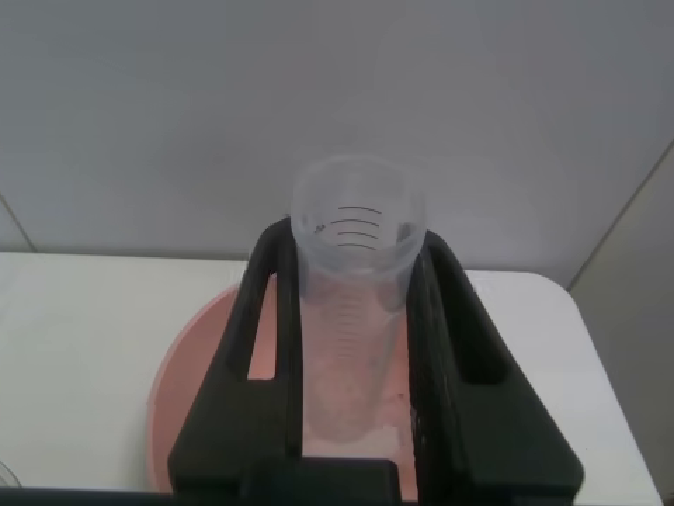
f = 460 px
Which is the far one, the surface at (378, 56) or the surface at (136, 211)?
surface at (136, 211)

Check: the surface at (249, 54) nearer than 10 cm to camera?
No

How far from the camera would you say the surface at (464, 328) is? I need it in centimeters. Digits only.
9.1

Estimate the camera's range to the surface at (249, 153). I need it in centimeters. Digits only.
26.2

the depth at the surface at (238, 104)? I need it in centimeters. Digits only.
23.9

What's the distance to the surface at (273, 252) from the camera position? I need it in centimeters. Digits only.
11.4

